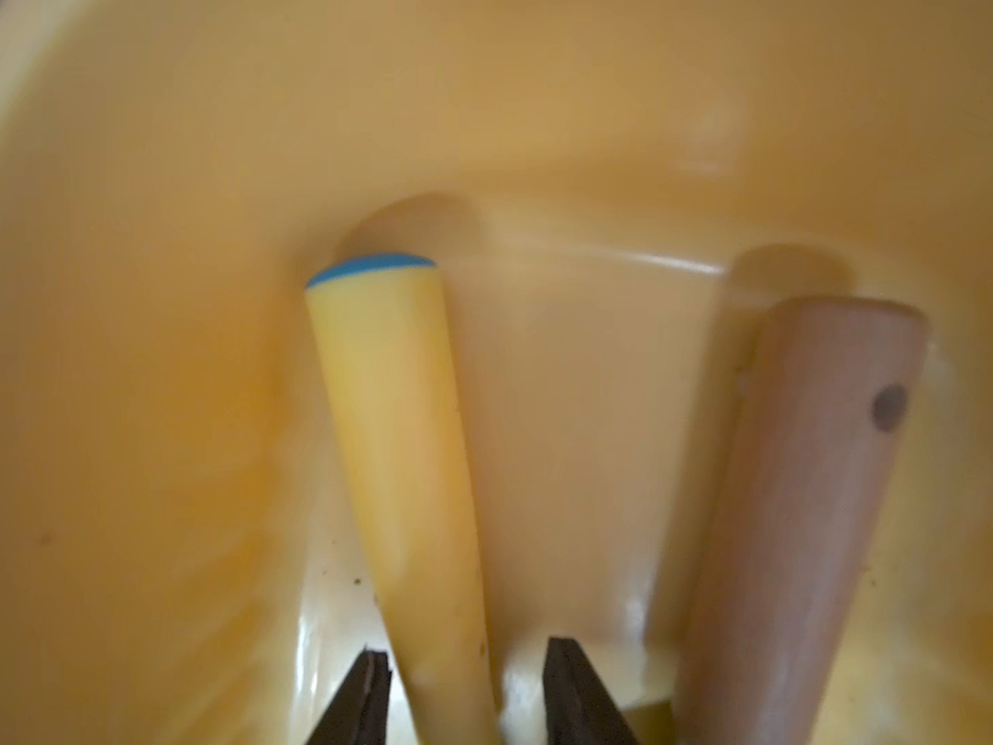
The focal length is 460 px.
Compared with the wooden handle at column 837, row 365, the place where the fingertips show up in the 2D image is lower.
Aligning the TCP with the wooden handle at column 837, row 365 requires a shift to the right.
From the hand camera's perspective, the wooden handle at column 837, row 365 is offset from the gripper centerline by 6.0 cm up.
